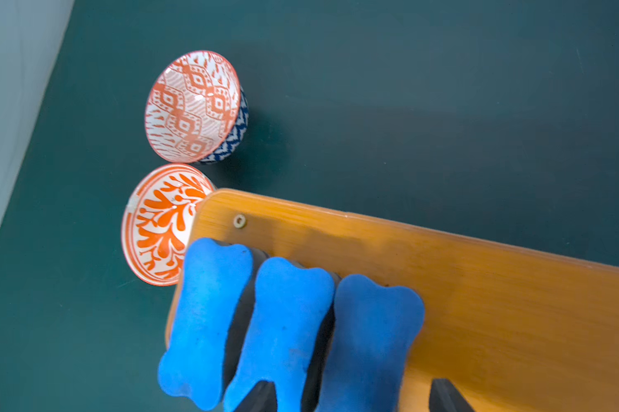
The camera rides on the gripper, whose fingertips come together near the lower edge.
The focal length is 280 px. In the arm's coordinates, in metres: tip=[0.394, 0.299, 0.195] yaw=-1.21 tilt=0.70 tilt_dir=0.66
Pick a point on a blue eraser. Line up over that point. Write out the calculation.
Blue eraser: pixel (365, 364)
Going straight down, the gripper lands at: (359, 397)
Gap right in the image ~ 0.002 m
Gap up in the image ~ 0.011 m
Image right, in the arm's axes = (cos(yaw), sin(yaw)) = (cos(-1.21), sin(-1.21)) = (0.353, -0.936)
Image up, in the arm's axes = (-sin(yaw), cos(yaw)) = (0.936, 0.353)
Move = gap right * image right + gap up * image up = 0.002 * (0.353, -0.936) + 0.011 * (0.936, 0.353) = (0.011, 0.002) m
Target = tip + move = (0.394, 0.299) + (0.011, 0.002) = (0.405, 0.301) m
Distance to move = sqrt(0.011**2 + 0.002**2) = 0.011 m
Lined up already (within 0.02 m)? 0.011 < 0.02, so yes
